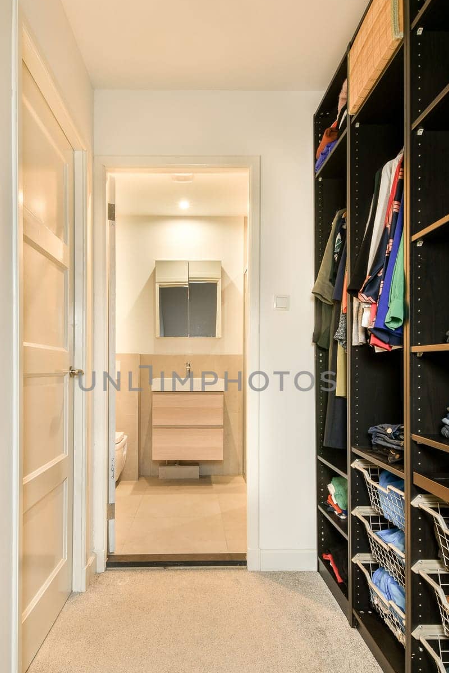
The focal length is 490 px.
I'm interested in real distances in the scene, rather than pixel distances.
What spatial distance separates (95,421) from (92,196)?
1188 mm

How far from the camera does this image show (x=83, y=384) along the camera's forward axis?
2.37 m

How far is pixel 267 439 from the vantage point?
8.45ft

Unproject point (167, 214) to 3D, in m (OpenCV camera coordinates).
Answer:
(-0.54, -1.13, 4.72)

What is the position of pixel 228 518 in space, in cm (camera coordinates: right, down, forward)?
(3, 128, 335)

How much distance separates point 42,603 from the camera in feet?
5.80

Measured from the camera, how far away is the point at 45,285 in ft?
6.34

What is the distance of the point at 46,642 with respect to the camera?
1.77 meters

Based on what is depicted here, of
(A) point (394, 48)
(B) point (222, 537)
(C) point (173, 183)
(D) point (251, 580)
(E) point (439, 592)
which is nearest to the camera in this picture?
(E) point (439, 592)

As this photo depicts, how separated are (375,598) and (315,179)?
6.51 feet

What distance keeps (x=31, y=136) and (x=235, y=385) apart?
327 cm

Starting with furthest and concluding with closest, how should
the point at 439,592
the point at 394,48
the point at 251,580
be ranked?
the point at 251,580, the point at 394,48, the point at 439,592

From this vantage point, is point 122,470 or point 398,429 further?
point 122,470

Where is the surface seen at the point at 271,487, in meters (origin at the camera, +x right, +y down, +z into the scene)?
(0.25, 0.80, 2.55)

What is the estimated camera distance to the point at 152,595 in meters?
2.19

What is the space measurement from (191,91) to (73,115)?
762 mm

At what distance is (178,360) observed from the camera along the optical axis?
15.4ft

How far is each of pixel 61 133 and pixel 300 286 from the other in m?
1.35

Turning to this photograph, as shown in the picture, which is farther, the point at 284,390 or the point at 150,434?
the point at 150,434

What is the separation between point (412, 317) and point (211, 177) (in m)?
2.66

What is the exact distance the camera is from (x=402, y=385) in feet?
6.45

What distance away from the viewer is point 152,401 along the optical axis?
14.4ft

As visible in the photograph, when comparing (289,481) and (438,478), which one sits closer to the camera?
(438,478)
